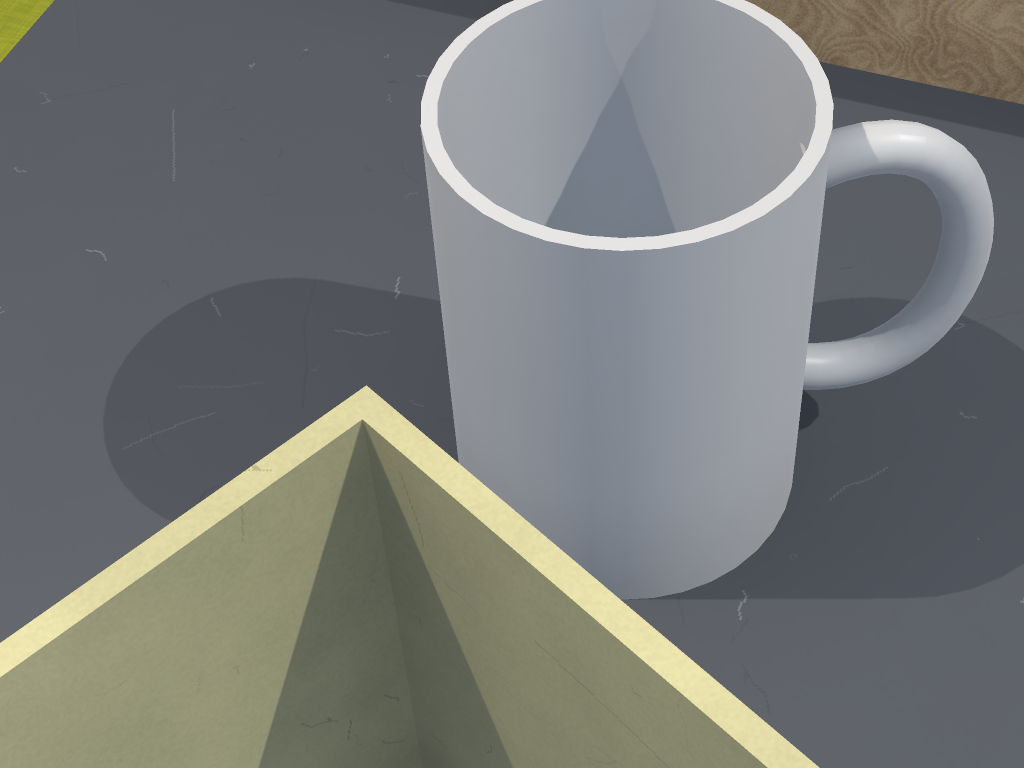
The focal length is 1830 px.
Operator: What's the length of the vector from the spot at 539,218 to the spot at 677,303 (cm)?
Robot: ~8.1 cm.
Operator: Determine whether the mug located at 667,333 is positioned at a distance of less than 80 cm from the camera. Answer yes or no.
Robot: Yes.
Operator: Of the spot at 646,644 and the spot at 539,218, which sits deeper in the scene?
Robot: The spot at 539,218.
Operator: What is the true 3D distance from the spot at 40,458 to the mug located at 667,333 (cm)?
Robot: ~16.5 cm.
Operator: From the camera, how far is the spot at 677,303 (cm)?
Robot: ~31.4 cm.
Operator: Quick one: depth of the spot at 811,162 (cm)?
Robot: ~31.4 cm.
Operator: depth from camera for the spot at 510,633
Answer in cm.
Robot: ~26.3 cm.
